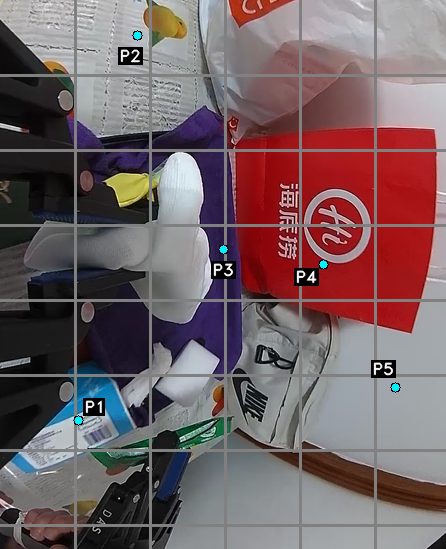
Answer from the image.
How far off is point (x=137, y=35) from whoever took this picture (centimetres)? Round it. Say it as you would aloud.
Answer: nineteen centimetres
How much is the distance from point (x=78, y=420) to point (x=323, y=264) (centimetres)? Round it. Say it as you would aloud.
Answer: thirty-two centimetres
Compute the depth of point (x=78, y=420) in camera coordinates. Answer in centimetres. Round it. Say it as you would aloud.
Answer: twenty centimetres
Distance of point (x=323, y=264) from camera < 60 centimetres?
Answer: yep
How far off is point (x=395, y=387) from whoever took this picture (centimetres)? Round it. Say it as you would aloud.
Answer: thirty-nine centimetres
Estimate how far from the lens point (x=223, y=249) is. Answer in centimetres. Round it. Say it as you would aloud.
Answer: thirty-four centimetres
